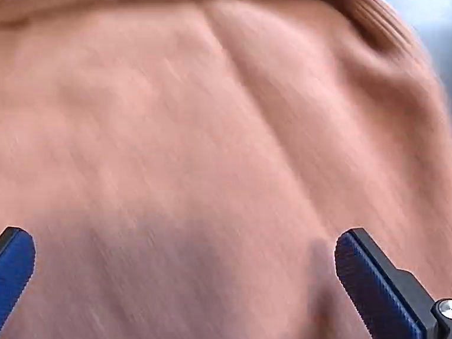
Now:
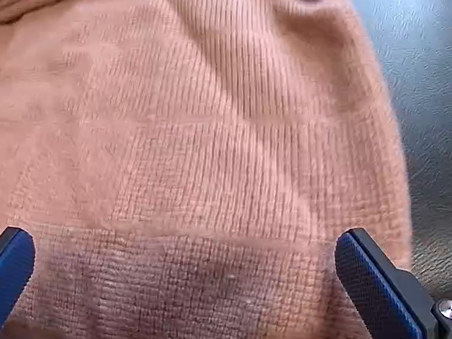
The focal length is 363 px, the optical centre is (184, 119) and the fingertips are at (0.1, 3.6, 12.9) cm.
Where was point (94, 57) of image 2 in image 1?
[122, 92]
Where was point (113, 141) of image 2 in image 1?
[143, 207]
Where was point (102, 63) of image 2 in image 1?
[132, 102]
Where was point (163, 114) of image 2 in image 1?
[208, 183]
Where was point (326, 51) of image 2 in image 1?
[403, 125]
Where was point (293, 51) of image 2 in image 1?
[365, 119]
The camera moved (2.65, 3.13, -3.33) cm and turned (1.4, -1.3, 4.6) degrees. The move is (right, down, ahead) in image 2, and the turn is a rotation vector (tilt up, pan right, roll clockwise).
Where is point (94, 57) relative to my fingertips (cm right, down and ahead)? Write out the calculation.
Same point in image 1: (122, 92)
Lens distortion: small
With the camera's turn undone = (122, 92) rotated by (-1.4, 1.3, -4.6) degrees = (129, 106)
Disparity in y = 106 - 57 = 49 px
Pixels from centre = 106 - 119 = -13 px
Depth = (focal length * move down - pixels from centre * move ahead) / disparity = (363 * 3.13 - (-13) * (-3.33)) / 49 = (1136.19 - 43.29) / 49 = 1092.9 / 49 = 22.3 cm
Right of the camera: about -5.7 cm
Down from the camera: about -3.9 cm
Offset = (right, down, depth) - fingertips = (-5.7, -3.9, 22.3) - (0.1, 3.6, 12.9) = (-5.8, -7.5, 9.4) cm
Between the fingers? no
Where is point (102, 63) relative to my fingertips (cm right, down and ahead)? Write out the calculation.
Same point in image 1: (132, 102)
Lens distortion: small
With the camera's turn undone = (132, 102) rotated by (-1.4, 1.3, -4.6) degrees = (140, 115)
Disparity in y = 115 - 63 = 52 px
Pixels from centre = 115 - 119 = -4 px
Depth = (focal length * move down - pixels from centre * move ahead) / disparity = (363 * 3.13 - (-4) * (-3.33)) / 52 = (1136.19 - 13.32) / 52 = 1122.87 / 52 = 21.6 cm
Right of the camera = (x - centre x) * depth / focal length = (102 - 184) * 21.6 / 363 = -4.9 cm
Down from the camera = (y - centre y) * depth / focal length = (63 - 119) * 21.6 / 363 = -3.3 cm
Offset = (right, down, depth) - fingertips = (-4.9, -3.3, 21.6) - (0.1, 3.6, 12.9) = (-5.0, -6.9, 8.7) cm
Between the fingers? no
